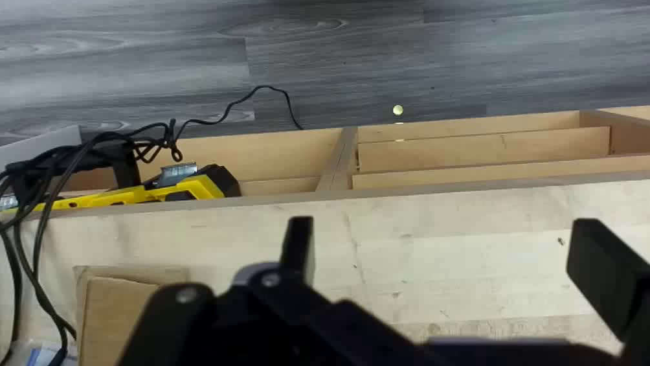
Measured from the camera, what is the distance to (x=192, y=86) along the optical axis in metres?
1.423

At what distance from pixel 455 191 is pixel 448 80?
97.3cm

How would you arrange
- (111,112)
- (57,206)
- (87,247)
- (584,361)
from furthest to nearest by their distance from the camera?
(111,112), (57,206), (87,247), (584,361)

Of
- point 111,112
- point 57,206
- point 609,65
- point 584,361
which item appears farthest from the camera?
point 111,112

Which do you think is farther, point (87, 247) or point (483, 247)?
point (87, 247)

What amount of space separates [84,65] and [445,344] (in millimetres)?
1579

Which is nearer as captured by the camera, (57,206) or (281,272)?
(281,272)

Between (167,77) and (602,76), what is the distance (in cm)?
125.5

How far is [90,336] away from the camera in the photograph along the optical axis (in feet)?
1.567

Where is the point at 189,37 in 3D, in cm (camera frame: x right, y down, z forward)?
(-38.6, -41.7, 139.2)

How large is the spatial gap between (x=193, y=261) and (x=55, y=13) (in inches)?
49.64

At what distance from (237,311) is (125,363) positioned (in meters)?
0.029

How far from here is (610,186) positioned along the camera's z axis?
1.427 ft

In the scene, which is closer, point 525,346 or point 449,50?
point 525,346

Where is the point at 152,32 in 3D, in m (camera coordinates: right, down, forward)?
(-0.492, -0.431, 1.400)

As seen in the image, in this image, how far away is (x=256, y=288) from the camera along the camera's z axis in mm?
113

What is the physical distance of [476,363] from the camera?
0.291ft

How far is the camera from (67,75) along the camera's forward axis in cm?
145.7

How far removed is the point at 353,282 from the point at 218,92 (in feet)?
3.487

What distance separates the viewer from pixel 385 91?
1.369m

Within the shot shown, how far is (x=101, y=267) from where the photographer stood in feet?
1.575

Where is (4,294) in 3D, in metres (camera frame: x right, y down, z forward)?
(-0.335, 0.117, 0.520)

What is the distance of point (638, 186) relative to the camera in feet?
1.419
